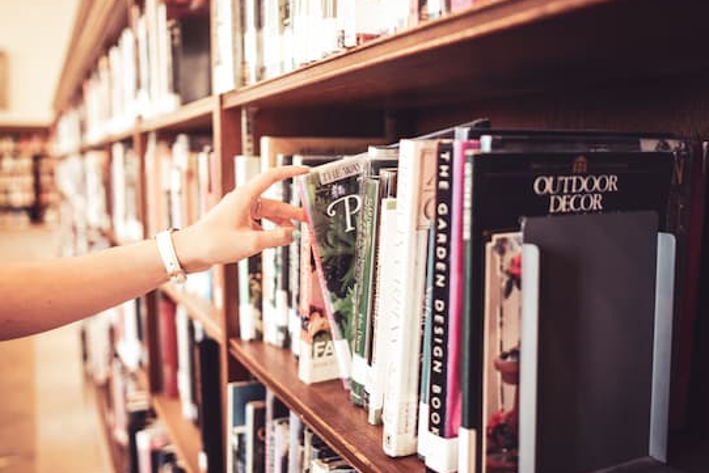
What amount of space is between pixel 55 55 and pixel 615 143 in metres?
9.50

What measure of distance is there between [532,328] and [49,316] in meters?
0.80

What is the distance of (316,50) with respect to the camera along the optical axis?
905mm

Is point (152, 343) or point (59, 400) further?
point (59, 400)

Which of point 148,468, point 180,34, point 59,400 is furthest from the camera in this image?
point 59,400

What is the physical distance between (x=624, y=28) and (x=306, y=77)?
43 cm

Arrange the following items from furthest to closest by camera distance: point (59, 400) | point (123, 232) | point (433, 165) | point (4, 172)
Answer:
1. point (4, 172)
2. point (59, 400)
3. point (123, 232)
4. point (433, 165)

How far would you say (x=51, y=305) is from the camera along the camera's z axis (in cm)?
105

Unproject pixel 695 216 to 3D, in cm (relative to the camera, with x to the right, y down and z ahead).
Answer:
(39, -2, 75)

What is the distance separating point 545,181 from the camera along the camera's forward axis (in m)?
0.60

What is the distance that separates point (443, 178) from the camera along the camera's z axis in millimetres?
617

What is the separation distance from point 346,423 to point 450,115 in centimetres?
64

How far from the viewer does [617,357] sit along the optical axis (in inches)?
25.6

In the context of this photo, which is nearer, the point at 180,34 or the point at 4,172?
the point at 180,34

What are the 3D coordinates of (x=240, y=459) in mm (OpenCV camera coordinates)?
(-206, 402, 1185)

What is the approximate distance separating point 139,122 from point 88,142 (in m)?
1.73

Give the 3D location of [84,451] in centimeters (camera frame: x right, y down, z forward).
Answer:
(-126, 101, 306)

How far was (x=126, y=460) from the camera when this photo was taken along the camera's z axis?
7.77 feet

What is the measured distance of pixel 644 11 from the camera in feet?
1.53

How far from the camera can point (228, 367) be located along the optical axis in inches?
49.2

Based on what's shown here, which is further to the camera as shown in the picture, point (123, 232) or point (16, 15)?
point (16, 15)

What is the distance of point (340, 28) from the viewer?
0.85 metres

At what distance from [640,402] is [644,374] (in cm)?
3
